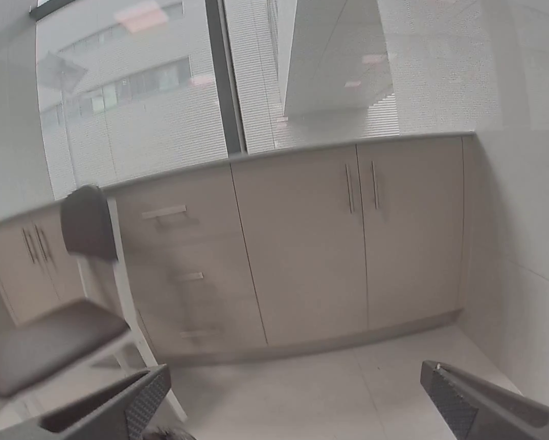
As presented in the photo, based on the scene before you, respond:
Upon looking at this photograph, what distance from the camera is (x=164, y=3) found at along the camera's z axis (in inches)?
44.16

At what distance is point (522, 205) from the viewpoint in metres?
0.563

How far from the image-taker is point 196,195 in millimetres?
794

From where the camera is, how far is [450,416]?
0.062m

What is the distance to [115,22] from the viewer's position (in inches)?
45.02

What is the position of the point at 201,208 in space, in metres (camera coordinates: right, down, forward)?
(-0.223, -0.036, 0.802)

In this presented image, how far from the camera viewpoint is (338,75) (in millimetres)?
1155

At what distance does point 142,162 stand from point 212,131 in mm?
405

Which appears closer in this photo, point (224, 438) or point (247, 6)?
point (224, 438)

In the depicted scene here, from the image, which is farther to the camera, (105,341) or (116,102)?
(116,102)

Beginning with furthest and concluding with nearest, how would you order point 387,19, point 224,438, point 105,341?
point 387,19 → point 224,438 → point 105,341

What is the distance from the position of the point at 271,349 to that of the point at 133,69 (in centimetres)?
150.6

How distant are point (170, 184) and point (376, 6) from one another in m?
1.315

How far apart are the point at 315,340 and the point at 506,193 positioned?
31.86 inches

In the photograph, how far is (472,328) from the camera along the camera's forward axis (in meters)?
0.825

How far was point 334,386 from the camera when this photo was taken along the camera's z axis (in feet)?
2.635

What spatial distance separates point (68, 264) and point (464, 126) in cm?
152.2

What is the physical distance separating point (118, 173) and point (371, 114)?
1.332m

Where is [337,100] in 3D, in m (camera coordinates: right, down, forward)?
(0.291, -0.569, 1.177)

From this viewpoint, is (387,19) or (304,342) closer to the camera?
(304,342)

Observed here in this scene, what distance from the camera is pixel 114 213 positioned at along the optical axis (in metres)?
0.604

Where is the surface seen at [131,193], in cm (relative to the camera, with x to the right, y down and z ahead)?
(-46.0, -8.9, 79.3)

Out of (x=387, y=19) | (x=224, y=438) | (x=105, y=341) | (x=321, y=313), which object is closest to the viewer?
(x=105, y=341)
